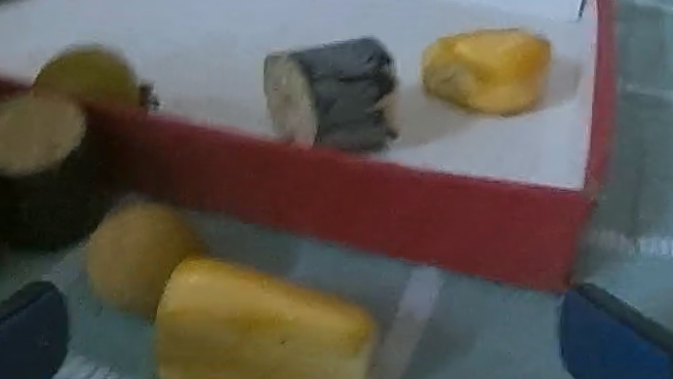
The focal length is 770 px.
- In the picture, would the yellow peeled fruit near 477,70 be moved right or left to get to the cut stub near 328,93?
- left
- Can you tell me if the yellow peeled fruit near 477,70 is narrow enough for a gripper that opens to 40 millimeters? Reply YES or NO.
- YES
